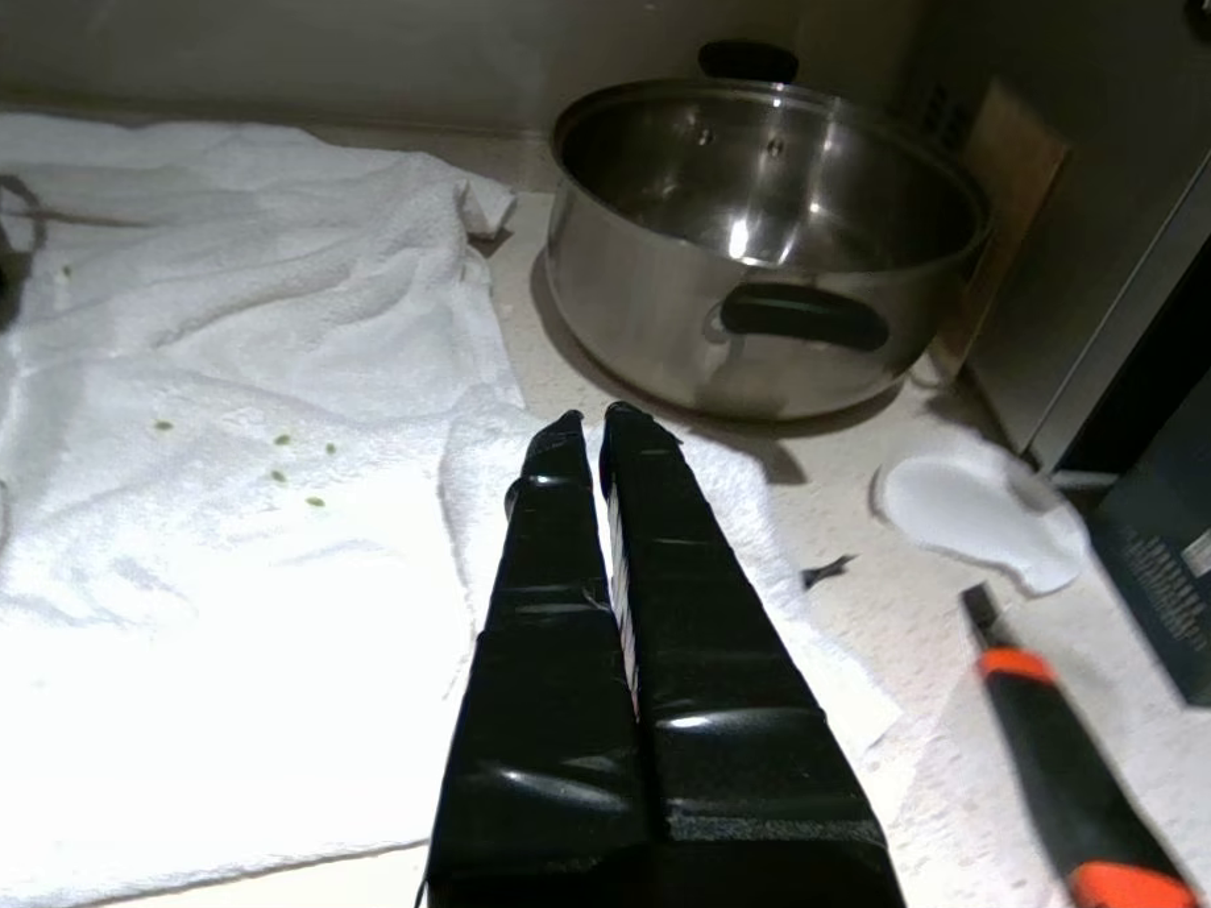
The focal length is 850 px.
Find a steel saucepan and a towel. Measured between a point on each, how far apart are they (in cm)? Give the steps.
Steel saucepan: at (767, 226), depth ~ 59.1 cm
Towel: at (77, 687), depth ~ 32.8 cm
Difference across the image ~ 42.4 cm
Depth difference = 59.1 - 32.8 = 26.3 cm
Distance = sqrt(difference across the image**2 + depth difference**2) = sqrt(42.4**2 + 26.3**2) = 49.9 cm
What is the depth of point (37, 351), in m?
0.450
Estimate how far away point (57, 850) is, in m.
0.287
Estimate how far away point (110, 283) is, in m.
0.500
